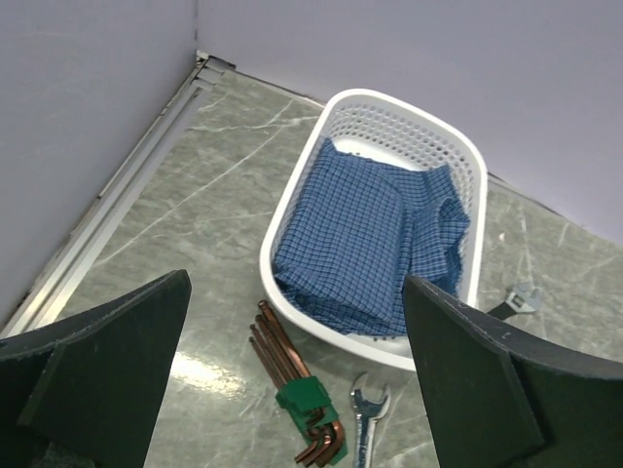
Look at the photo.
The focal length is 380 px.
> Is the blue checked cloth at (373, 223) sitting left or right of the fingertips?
right
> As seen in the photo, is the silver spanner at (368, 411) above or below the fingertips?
below
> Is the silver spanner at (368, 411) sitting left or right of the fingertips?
right
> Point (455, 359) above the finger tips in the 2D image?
no
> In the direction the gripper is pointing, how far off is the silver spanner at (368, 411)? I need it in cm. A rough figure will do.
approximately 4 cm
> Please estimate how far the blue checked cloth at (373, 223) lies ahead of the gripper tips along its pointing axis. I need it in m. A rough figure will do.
approximately 0.24 m
